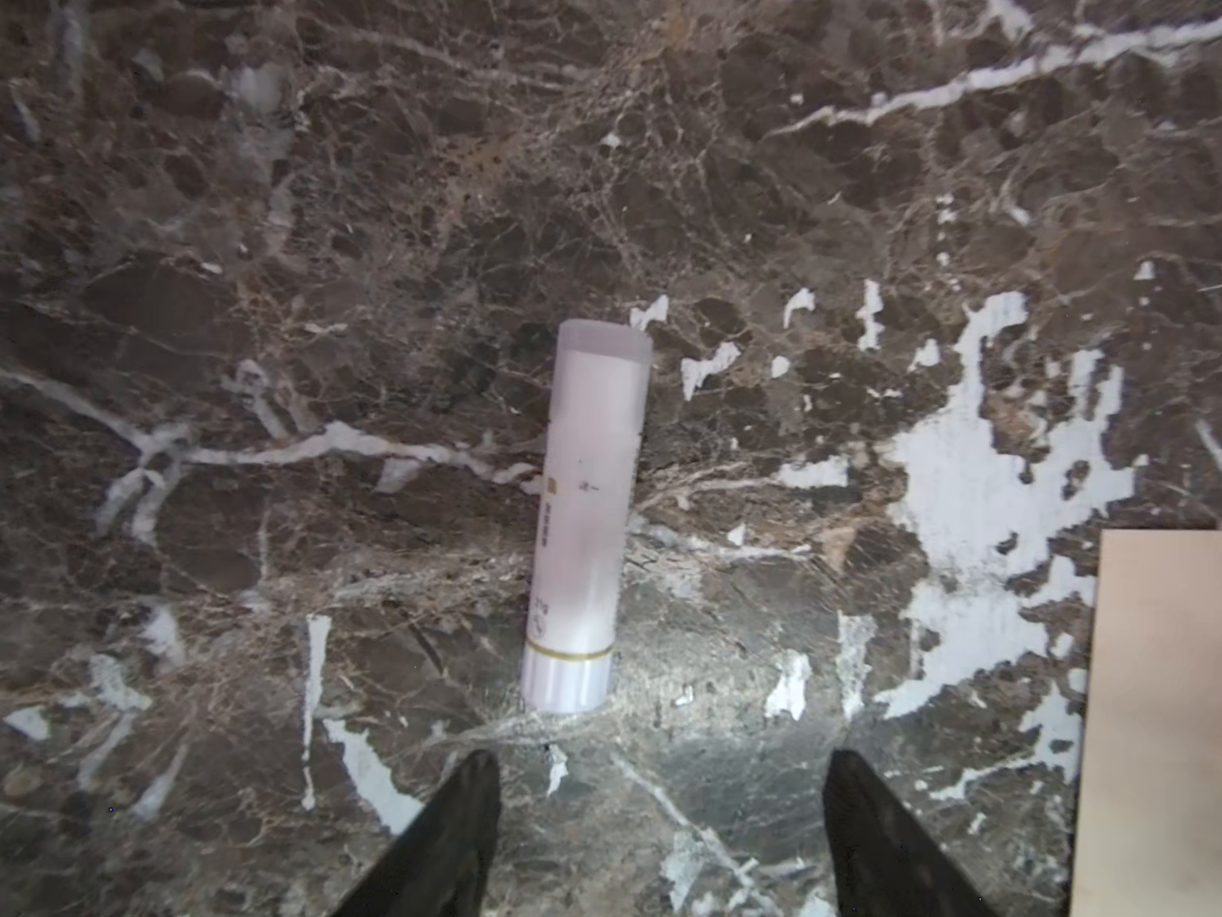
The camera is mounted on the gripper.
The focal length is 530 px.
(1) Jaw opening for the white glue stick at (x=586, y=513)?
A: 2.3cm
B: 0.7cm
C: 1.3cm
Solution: A
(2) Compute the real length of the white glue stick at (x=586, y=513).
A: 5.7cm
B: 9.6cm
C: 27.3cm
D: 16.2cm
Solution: B
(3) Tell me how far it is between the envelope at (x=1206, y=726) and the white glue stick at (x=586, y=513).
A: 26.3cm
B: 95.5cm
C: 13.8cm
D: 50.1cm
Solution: A
